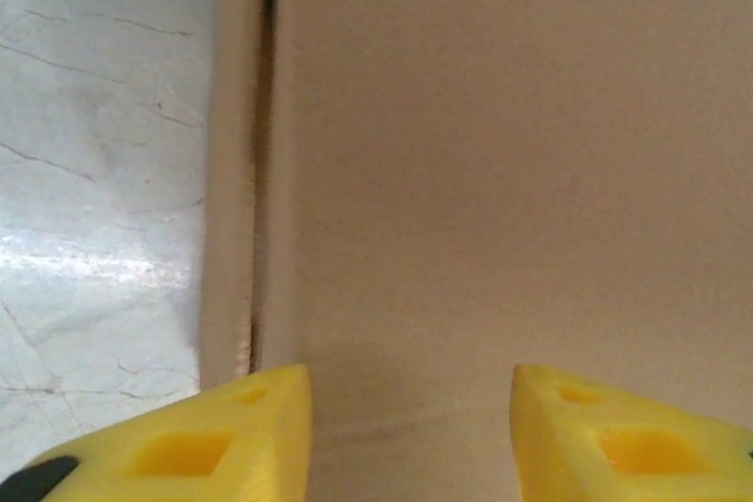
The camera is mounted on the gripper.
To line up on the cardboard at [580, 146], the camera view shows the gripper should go up.
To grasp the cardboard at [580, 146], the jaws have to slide right.
